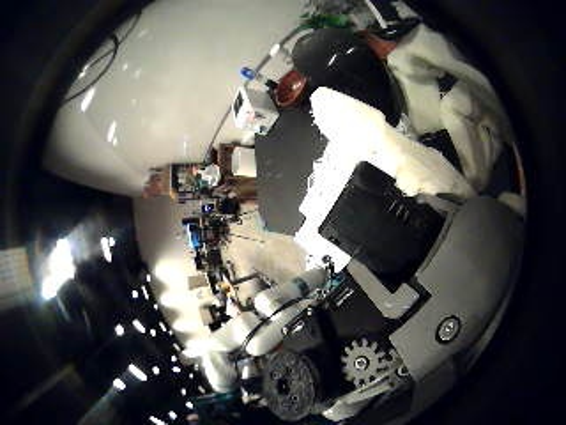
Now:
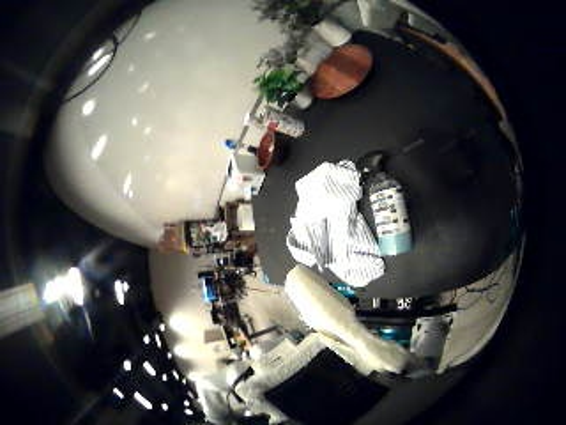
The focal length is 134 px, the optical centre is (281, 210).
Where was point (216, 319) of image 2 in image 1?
[200, 266]
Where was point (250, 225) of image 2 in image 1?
[249, 169]
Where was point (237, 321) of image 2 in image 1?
[220, 267]
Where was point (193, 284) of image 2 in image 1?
[178, 231]
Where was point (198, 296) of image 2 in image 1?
[183, 243]
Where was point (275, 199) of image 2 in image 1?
[288, 140]
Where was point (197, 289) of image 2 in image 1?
[181, 236]
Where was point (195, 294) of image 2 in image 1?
[180, 241]
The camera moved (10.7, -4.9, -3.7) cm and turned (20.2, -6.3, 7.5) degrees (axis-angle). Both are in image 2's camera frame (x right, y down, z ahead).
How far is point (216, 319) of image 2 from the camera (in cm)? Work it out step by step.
In image 1: (200, 266)
Lens distortion: too large to triangulate
Depth by eye: about 419.0 cm
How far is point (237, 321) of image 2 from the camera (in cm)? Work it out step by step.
In image 1: (220, 267)
Lens distortion: too large to triangulate
Depth by eye: about 433.9 cm
